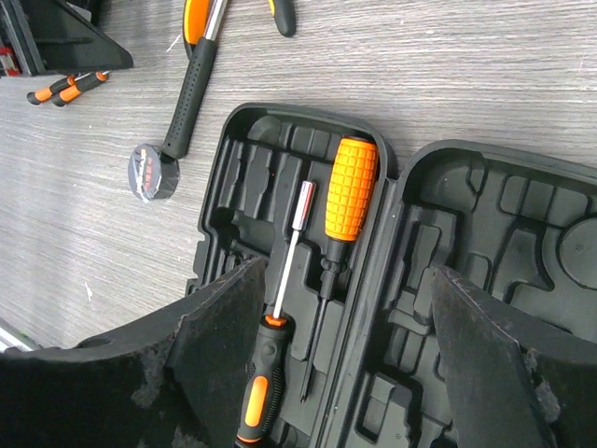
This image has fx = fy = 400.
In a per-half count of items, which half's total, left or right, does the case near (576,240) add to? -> Right
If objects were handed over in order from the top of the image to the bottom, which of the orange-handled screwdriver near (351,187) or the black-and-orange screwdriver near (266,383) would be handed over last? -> The black-and-orange screwdriver
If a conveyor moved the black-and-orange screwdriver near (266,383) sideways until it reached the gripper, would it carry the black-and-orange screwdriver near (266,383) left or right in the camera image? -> Right
